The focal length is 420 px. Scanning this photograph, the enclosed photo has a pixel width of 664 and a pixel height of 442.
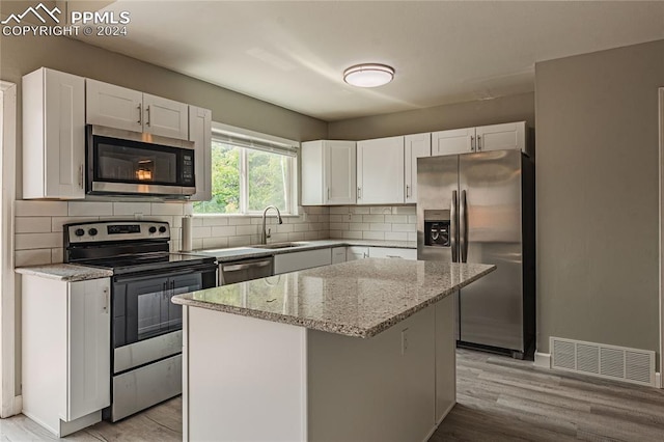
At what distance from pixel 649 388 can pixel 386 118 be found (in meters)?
3.64

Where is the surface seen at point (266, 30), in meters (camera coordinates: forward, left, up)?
(2.77, 0.44, 1.26)

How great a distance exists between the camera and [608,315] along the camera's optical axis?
3.15 m

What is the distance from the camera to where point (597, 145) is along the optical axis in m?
3.19

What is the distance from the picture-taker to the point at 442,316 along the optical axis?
2482 mm

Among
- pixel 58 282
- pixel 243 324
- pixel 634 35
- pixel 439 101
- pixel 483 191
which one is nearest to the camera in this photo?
pixel 243 324

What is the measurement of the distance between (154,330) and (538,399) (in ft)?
8.48

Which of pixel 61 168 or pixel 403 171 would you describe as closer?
pixel 61 168

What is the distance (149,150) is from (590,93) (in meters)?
3.33

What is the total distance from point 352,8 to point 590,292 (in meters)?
2.70

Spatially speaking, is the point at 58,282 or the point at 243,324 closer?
the point at 243,324

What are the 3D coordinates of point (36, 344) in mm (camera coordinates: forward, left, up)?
(2510, 1776, -746)

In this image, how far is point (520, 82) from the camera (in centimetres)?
389

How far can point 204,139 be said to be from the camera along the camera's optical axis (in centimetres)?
342

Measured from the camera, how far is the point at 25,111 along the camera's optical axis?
102 inches

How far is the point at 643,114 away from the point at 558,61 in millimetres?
740

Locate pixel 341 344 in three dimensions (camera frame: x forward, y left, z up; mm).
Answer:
(1559, -37, -463)

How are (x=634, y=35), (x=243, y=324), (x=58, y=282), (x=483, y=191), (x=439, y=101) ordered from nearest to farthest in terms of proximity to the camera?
1. (x=243, y=324)
2. (x=58, y=282)
3. (x=634, y=35)
4. (x=483, y=191)
5. (x=439, y=101)

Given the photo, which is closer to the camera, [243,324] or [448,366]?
[243,324]

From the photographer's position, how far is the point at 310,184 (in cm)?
501

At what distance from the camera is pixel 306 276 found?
2.15m

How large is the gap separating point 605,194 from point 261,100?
10.7 ft

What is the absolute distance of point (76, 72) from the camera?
2.88 meters
